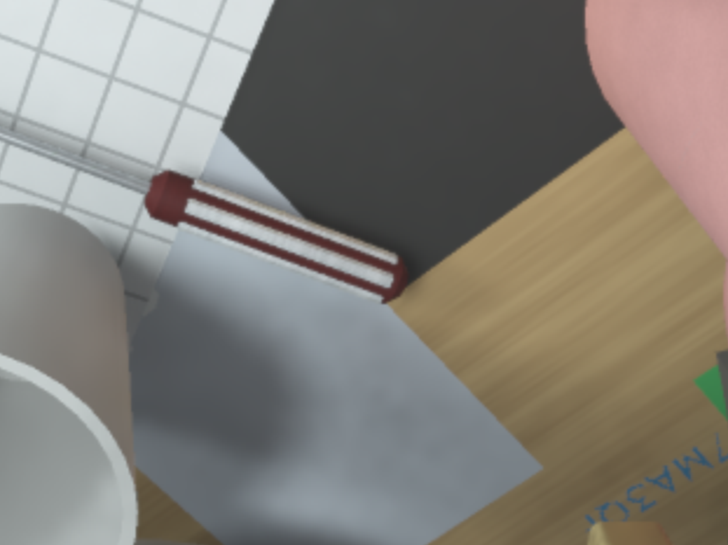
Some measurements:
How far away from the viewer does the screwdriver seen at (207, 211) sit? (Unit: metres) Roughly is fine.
Around 0.29 m.
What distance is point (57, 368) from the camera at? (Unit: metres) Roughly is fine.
Approximately 0.23 m.
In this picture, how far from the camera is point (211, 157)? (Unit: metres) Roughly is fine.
That's 0.30 m.
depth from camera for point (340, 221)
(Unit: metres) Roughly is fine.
Somewhere near 0.31 m.
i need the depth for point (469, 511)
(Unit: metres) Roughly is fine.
Estimated at 0.36 m.
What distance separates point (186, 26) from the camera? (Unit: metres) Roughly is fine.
Depth: 0.28 m.
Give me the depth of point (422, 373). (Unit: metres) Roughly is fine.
Looks like 0.34 m.
